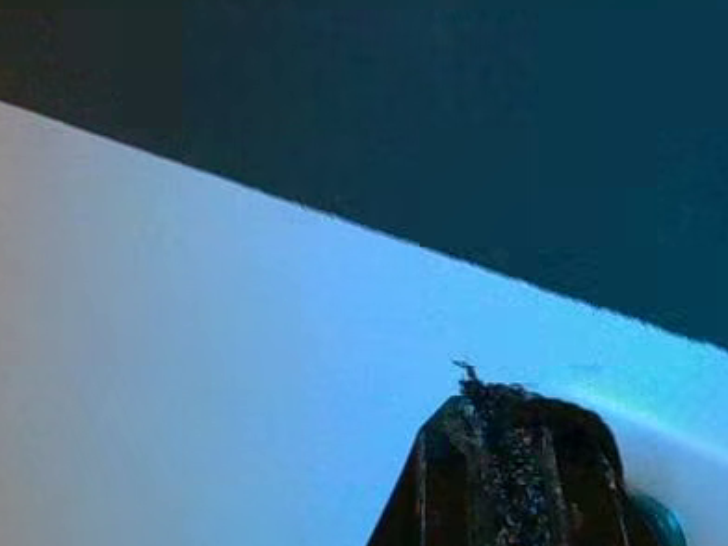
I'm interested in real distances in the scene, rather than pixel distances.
What is the Euclidean distance between pixel column 489, row 195 and pixel column 429, row 301? No need to be exact.
Answer: 24 mm
Find the distance between pixel column 478, row 398 and the camera. No need to be exact.
Answer: 97 mm
farther from camera: pixel column 407, row 136 than pixel column 459, row 398?
Answer: yes
What's the depth of pixel column 489, row 195 in this frame? No need to be exact.
Answer: 150 mm
I'd like to know the distance between pixel column 478, row 398 and pixel column 266, row 147. No need to be exact.
Answer: 116 mm
Can you tell if pixel column 429, row 301 is more than 90 mm away from the camera?
Answer: yes
depth of pixel column 691, row 90
No need to be exact.
Answer: 128 mm
what depth is pixel column 266, row 147 at
No need to be exact.
Answer: 195 mm
